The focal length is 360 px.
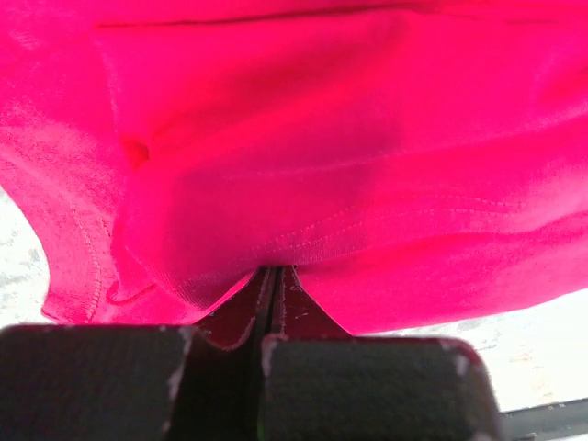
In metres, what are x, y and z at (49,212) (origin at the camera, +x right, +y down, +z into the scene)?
(-0.081, -0.003, 0.118)

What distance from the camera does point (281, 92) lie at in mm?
100

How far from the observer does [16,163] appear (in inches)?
4.11

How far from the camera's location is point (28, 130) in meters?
0.10

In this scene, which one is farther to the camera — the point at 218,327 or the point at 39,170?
the point at 39,170

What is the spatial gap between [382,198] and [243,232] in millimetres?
48

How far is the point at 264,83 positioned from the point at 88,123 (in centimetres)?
5.0

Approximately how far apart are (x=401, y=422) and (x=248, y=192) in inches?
3.59

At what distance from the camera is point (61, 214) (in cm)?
11.9

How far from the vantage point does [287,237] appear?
0.12 metres

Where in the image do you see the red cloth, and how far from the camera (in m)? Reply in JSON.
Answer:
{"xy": [322, 165], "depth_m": 0.112}

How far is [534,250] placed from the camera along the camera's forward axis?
0.15m

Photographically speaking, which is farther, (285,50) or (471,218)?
(471,218)

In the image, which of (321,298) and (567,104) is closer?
(567,104)

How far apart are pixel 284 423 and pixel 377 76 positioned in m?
0.09

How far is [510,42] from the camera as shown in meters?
0.10

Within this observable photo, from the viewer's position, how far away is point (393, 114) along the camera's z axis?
4.09 inches

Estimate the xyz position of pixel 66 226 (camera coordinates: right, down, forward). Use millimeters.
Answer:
(-78, 1, 122)
